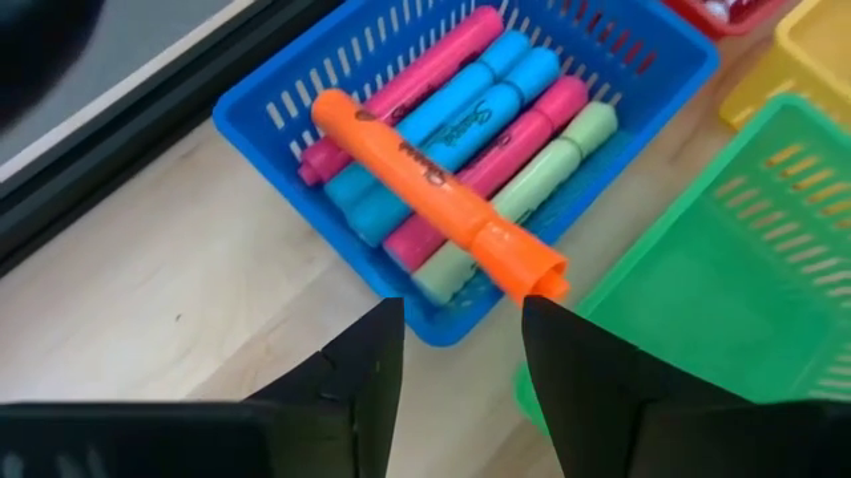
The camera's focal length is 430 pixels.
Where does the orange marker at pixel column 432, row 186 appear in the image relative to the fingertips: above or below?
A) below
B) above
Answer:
B
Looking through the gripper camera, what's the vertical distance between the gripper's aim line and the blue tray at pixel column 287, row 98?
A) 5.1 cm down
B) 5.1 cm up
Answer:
B
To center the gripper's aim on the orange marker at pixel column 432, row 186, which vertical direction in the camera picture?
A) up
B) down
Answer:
A
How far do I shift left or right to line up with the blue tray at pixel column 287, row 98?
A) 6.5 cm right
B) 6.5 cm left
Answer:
B
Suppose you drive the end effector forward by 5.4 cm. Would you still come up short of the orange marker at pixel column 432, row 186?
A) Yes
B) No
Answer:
B
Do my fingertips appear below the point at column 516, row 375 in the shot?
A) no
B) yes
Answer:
A
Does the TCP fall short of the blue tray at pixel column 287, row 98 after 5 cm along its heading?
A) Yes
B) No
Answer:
A
